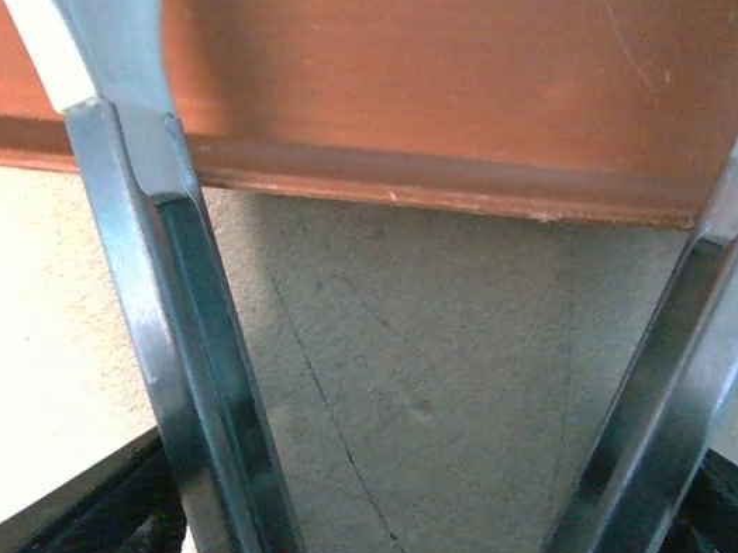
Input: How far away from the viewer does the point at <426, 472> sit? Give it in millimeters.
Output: Close to 96 millimeters.
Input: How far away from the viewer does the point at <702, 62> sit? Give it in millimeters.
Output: Close to 88 millimeters.
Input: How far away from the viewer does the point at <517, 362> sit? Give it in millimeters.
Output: Close to 95 millimeters.
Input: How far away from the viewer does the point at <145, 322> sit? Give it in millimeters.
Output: Close to 72 millimeters.
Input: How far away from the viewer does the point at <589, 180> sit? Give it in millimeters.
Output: Close to 91 millimeters.
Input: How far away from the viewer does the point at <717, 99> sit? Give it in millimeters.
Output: Close to 88 millimeters.
